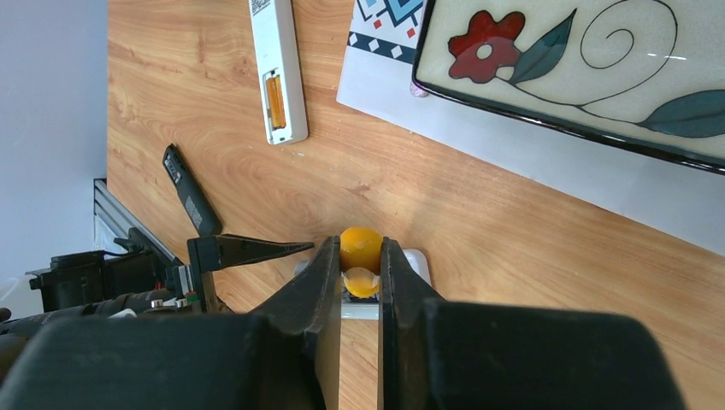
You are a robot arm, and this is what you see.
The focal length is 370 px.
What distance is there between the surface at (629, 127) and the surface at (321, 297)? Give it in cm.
15.5 cm.

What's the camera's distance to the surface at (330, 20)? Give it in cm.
29.2 cm.

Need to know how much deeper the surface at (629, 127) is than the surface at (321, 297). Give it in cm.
7.2 cm.

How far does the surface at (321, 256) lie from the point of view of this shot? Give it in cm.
11.8 cm.

